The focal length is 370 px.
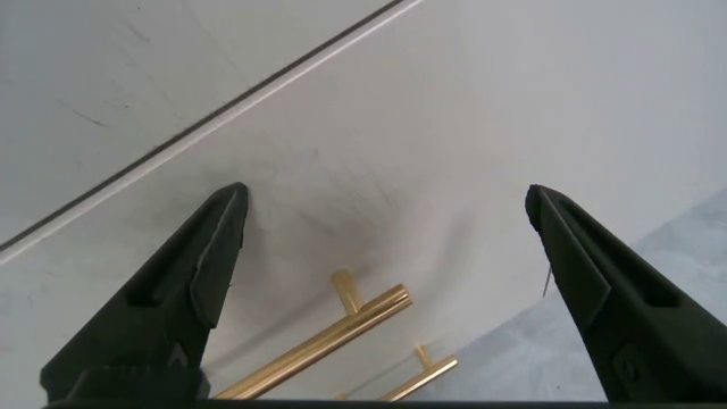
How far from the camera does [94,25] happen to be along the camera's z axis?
0.090 m

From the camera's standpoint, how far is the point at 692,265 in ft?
1.824

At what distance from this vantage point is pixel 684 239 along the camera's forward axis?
0.573m

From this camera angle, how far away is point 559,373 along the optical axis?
0.547 m

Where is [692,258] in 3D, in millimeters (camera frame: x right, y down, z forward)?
(498, 85, 560)

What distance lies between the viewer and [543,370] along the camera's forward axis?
555 mm

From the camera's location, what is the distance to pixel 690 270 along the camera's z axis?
554 mm

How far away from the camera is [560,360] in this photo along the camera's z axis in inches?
21.83

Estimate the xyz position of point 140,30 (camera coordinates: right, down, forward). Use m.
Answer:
(-0.057, -0.044, 0.094)

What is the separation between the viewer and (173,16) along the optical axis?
0.094 meters

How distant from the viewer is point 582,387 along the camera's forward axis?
0.531 m
